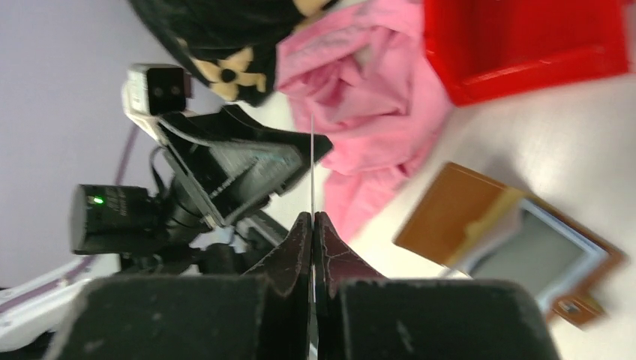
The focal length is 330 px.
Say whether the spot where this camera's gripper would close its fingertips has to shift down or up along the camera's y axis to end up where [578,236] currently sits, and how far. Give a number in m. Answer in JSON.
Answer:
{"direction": "down", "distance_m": 0.026}

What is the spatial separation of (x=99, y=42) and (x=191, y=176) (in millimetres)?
525

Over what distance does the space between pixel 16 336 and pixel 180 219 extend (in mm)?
252

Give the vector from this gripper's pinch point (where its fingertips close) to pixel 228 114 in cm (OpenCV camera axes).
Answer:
(-7.8, -7.7, 14.3)

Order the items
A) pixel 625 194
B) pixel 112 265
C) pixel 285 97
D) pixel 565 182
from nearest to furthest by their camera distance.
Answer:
pixel 625 194 < pixel 565 182 < pixel 112 265 < pixel 285 97

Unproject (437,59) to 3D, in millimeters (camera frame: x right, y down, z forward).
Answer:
(99, -100, 264)

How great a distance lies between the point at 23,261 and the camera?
627 mm

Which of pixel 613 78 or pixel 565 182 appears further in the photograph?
pixel 565 182

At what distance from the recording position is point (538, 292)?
0.268 meters

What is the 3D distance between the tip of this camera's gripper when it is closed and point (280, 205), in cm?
46.1

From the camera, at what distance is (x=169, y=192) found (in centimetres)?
29.1

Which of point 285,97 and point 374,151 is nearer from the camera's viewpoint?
point 374,151

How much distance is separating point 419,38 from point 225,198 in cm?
21.7

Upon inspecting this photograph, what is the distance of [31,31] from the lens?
1.741 ft

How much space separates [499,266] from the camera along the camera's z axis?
0.293 m

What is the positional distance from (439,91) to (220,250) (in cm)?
42.9

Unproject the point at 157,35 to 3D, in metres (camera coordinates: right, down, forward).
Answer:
(-0.254, -0.233, 0.514)

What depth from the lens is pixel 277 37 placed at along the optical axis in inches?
18.94

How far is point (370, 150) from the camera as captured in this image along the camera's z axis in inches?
15.57

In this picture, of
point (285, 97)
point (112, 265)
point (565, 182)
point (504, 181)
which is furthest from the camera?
point (285, 97)

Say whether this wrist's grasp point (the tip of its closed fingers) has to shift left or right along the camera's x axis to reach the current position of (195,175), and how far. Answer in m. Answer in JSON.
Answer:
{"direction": "left", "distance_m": 0.090}

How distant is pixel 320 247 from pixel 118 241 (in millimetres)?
255

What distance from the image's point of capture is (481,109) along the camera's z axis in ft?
1.015

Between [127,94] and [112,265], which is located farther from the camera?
[112,265]

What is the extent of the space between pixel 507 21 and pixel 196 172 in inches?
11.64

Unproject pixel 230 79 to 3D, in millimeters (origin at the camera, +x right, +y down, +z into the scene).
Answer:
(-147, -174, 556)

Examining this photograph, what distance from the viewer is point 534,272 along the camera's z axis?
273mm
